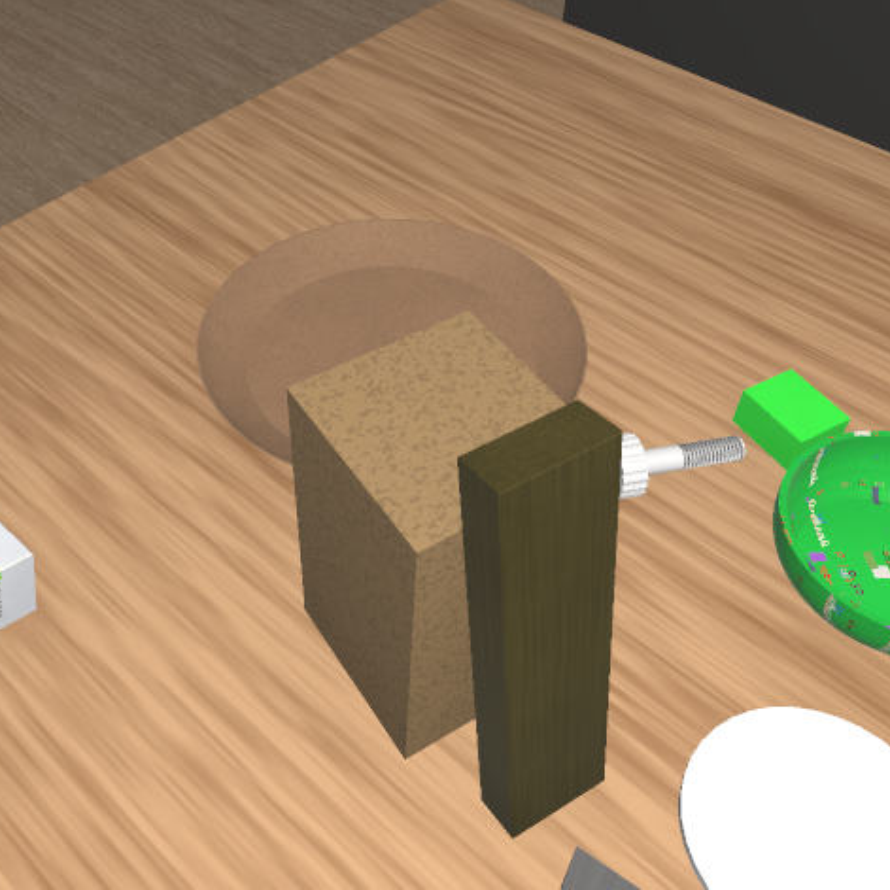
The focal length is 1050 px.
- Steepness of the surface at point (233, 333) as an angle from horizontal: 31°
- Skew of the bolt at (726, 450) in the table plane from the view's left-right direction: 14°
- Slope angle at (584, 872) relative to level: 25°
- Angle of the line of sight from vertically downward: 42°
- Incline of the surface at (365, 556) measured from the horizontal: 90°
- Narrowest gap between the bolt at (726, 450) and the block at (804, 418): 20mm
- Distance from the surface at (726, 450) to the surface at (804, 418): 42mm
